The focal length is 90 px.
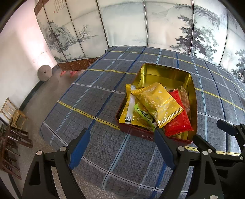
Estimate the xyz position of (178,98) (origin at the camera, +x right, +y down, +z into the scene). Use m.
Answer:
(0.129, -0.012, 0.188)

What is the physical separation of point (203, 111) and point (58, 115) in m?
0.48

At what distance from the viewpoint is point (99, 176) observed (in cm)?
15.6

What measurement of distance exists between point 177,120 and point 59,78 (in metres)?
2.39

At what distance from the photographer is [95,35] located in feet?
3.11

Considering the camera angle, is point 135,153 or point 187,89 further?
point 187,89

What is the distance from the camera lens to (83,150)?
8.1cm

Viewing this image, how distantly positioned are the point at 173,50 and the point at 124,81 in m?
0.89

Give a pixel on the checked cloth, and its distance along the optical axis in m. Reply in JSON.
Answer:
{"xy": [91, 91], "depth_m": 0.323}

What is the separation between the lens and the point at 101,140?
0.21 m

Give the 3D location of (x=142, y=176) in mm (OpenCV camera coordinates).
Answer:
(41, 147, 148)

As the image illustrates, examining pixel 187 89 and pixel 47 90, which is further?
pixel 47 90

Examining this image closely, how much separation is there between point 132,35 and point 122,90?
929 mm

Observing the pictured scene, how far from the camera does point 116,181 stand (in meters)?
0.15

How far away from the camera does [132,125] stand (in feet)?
0.60

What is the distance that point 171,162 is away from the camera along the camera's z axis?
59 millimetres

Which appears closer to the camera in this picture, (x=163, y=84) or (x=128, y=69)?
(x=163, y=84)

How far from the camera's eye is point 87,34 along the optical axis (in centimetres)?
95.2
